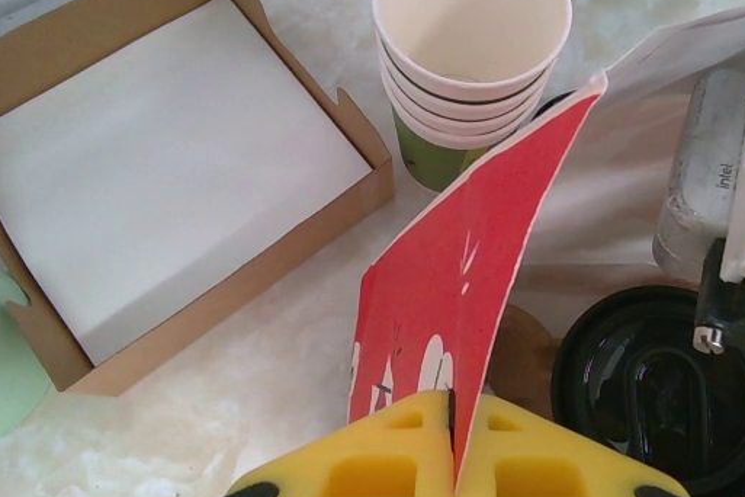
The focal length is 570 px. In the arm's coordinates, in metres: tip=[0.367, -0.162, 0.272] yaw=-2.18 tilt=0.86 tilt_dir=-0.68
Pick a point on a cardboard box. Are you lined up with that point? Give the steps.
Cardboard box: pixel (41, 54)
Where the gripper would land, going straight down: (416, 448)
Offset right in the image ≈ -0.248 m
Offset up in the image ≈ 0.228 m
Image right, in the arm's axes = (cos(yaw), sin(yaw)) = (cos(-2.18), sin(-2.18)) = (-0.572, -0.820)
Image up, in the arm's axes = (-sin(yaw), cos(yaw)) = (0.820, -0.572)
Move = offset right × image right + offset up × image up = -0.248 × (-0.572, -0.820) + 0.228 × (0.820, -0.572) = (0.329, 0.073) m
Goal = tip + move = (0.367, -0.162) + (0.329, 0.073) = (0.696, -0.089) m
Distance to move = √(0.329² + 0.073²) = 0.337 m
Lined up (within 0.02 m)? 0.337 ≥ 0.02, so no
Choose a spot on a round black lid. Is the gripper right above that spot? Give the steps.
Round black lid: pixel (705, 417)
Where the gripper would land, going straight down: (416, 448)
Offset right in the image ≈ 0.106 m
Offset up in the image ≈ 0.009 m
Image right, in the arm's axes = (cos(yaw), sin(yaw)) = (cos(-2.18), sin(-2.18)) = (-0.572, -0.820)
Image up, in the arm's axes = (-sin(yaw), cos(yaw)) = (0.820, -0.572)
Move = offset right × image right + offset up × image up = 0.106 × (-0.572, -0.820) + 0.009 × (0.820, -0.572) = (-0.053, -0.092) m
Goal = tip + move = (0.367, -0.162) + (-0.053, -0.092) = (0.314, -0.254) m
Distance to move = √((-0.053)² + (-0.092)²) = 0.106 m
Lined up (within 0.02 m)? 0.106 ≥ 0.02, so no
